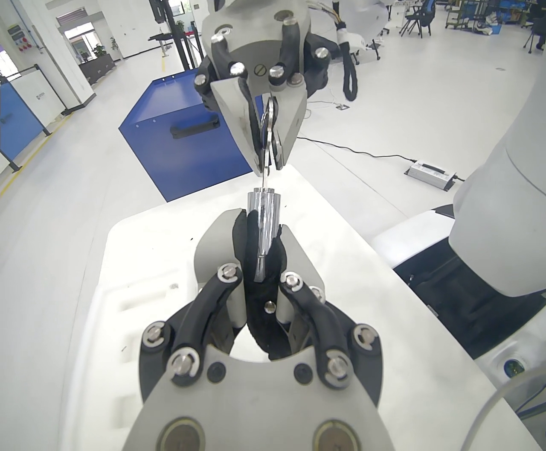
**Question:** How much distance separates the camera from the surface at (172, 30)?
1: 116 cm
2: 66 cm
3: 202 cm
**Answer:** 3

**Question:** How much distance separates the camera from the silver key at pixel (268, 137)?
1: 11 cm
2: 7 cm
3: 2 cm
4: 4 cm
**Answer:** 1

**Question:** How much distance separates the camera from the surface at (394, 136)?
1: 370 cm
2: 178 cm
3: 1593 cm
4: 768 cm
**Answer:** 2

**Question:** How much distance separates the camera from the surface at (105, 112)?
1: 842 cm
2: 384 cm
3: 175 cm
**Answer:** 2

